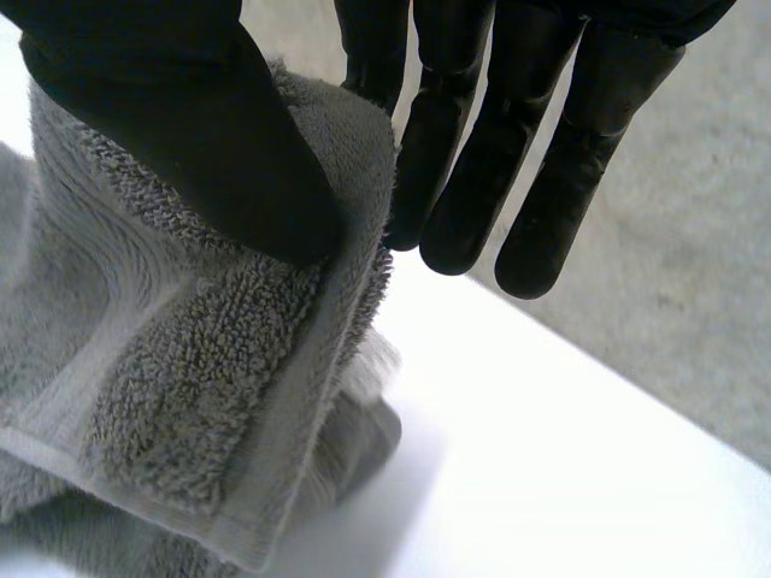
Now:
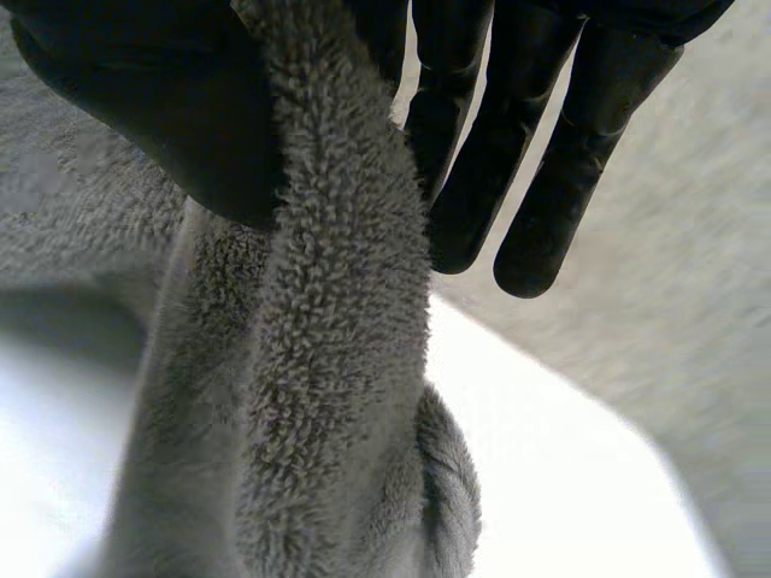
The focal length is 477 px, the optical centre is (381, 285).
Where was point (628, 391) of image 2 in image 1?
[757, 428]
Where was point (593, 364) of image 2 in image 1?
[711, 394]
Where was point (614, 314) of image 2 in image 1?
[740, 339]
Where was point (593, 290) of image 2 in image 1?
[713, 310]
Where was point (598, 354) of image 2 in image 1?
[717, 383]
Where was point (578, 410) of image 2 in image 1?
[694, 447]
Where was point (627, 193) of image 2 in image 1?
[760, 197]
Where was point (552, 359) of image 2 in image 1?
[660, 386]
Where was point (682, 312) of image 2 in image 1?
out of view
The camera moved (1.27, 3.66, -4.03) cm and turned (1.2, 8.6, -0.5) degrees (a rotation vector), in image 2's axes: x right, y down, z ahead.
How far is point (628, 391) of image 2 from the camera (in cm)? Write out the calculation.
Same point in image 1: (757, 428)
Lens distortion: small
With the camera's turn undone = (757, 428) rotated by (-1.2, -8.6, 0.5) degrees = (653, 427)
Disparity in y = 427 - 391 = 36 px
Pixels from centre = 427 - 285 = 142 px
Depth = (focal length * move down - pixels from centre * move ahead) / disparity = (477 * 3.66 - 142 * (-4.03)) / 36 = (1745.82 - (-572.26)) / 36 = 2318.08 / 36 = 64.4 cm
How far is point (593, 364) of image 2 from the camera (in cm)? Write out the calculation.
Same point in image 1: (711, 394)
Lens distortion: small
With the camera's turn undone = (711, 394) rotated by (-1.2, -8.6, 0.5) degrees = (615, 397)
Disparity in y = 397 - 364 = 33 px
Pixels from centre = 397 - 285 = 112 px
Depth = (focal length * move down - pixels from centre * move ahead) / disparity = (477 * 3.66 - 112 * (-4.03)) / 33 = (1745.82 - (-451.36)) / 33 = 2197.18 / 33 = 66.6 cm
